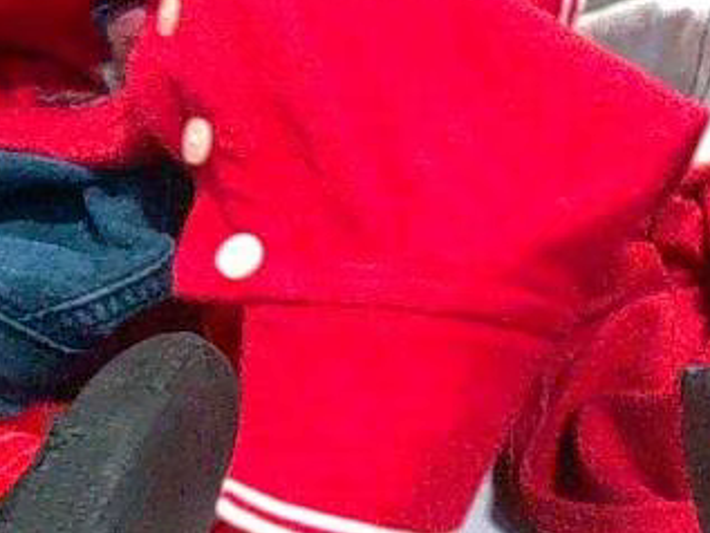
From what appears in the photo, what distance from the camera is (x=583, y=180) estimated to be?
183 millimetres

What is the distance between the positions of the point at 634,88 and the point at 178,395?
13.8 cm

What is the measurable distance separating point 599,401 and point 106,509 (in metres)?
0.158

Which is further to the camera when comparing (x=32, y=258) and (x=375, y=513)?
(x=32, y=258)

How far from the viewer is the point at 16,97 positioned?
0.267 metres

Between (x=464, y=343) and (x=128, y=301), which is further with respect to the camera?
(x=128, y=301)

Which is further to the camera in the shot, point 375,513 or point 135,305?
point 135,305

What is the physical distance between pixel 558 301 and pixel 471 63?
0.065m

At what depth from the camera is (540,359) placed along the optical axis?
174 millimetres

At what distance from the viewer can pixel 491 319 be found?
6.63 inches

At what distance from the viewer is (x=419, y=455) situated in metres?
0.163

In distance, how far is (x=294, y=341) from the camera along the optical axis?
176 mm

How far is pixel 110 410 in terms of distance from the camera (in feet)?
0.264

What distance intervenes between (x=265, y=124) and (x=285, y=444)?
69 mm

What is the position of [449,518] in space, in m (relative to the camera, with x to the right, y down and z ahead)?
(0.017, 0.047, 0.166)

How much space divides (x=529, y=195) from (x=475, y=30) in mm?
51

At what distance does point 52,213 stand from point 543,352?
0.415 ft

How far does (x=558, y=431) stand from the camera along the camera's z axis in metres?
0.209

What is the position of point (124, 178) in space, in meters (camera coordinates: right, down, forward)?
(-0.058, -0.022, 0.230)

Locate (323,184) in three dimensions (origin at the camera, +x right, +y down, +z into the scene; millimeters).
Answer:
(-7, -16, 189)

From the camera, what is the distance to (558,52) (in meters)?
0.204
